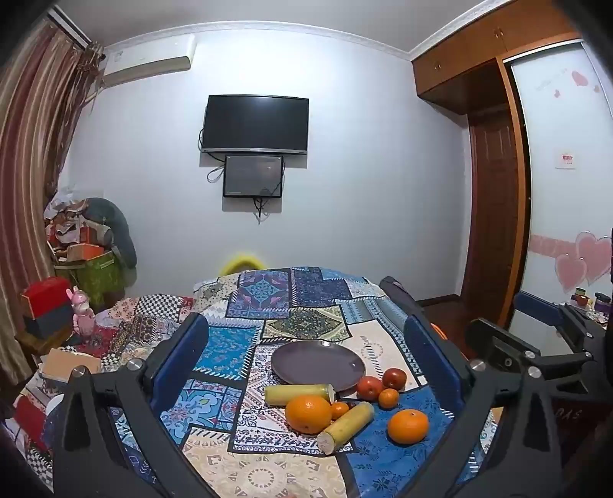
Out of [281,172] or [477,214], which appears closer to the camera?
[281,172]

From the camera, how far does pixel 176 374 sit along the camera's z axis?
0.250ft

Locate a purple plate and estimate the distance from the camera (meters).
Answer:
[317, 362], 0.464 meters

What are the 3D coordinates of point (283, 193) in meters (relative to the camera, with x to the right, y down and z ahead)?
(-0.168, -0.370, 1.598)

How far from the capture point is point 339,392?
37.4 cm

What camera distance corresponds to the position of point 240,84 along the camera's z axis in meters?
1.379

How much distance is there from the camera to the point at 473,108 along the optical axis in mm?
1558

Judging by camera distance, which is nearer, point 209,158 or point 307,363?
point 307,363

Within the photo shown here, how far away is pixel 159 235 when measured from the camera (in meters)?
1.435

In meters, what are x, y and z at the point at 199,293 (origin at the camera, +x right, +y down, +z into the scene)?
(-0.429, 0.184, 0.857)

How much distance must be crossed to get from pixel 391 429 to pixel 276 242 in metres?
1.470

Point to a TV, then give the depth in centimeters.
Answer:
(254, 125), 140.3 centimeters

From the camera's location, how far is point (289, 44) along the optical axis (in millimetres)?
1378

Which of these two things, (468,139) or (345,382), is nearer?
(345,382)

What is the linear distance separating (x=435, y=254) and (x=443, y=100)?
1489 millimetres

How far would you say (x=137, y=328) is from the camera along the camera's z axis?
761mm

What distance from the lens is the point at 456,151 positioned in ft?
6.140

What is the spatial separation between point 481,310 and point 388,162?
1.639 metres

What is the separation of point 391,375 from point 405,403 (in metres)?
0.063
